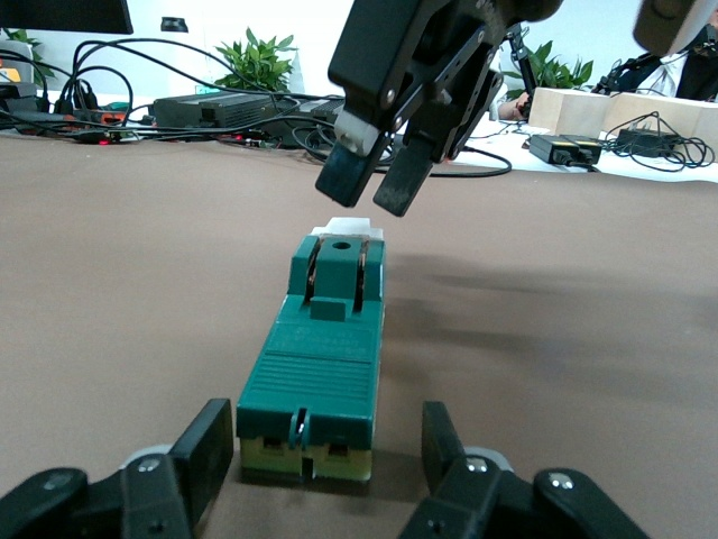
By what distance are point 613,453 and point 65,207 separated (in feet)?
1.421

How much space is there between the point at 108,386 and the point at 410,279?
177 millimetres

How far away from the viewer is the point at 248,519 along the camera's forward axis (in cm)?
13.2

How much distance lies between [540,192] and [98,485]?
48.8 cm

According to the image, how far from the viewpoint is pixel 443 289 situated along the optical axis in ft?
0.896

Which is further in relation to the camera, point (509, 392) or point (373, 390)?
point (509, 392)

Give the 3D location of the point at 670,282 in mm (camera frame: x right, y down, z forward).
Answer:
(213, 5, 297)

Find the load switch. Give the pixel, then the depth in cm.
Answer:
[321,361], 15.6 cm

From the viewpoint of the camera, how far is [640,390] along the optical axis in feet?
0.640

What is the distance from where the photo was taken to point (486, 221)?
39.4cm

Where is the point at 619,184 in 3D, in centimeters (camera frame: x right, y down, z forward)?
(32.7, -11.4, 54.7)

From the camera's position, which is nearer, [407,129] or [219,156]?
[407,129]

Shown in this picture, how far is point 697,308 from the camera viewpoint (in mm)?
266

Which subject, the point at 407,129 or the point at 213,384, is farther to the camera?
the point at 407,129

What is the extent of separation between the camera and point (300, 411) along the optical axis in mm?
136

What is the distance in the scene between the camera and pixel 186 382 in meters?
0.186

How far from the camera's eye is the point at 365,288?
0.625 ft

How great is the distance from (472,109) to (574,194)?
11.88 inches
